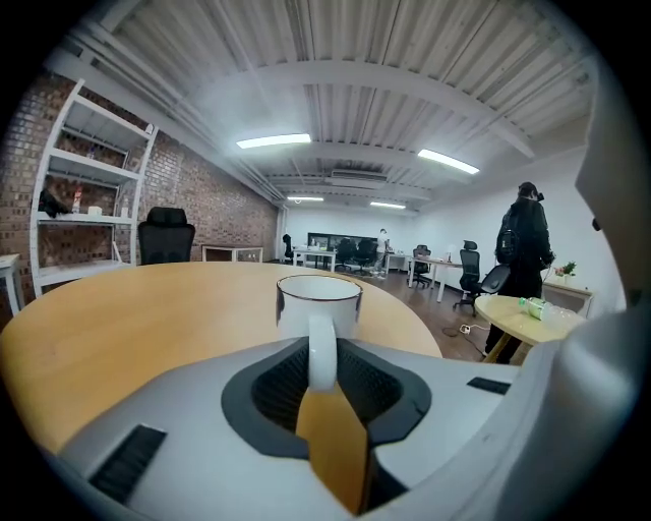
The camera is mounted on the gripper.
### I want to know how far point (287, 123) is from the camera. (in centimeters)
207.1 cm

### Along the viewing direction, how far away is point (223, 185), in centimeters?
273.3 cm

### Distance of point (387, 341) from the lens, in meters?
0.197 m

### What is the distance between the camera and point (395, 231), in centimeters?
553.1 cm

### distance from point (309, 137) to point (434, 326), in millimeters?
2907 mm

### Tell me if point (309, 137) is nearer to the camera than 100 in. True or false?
True

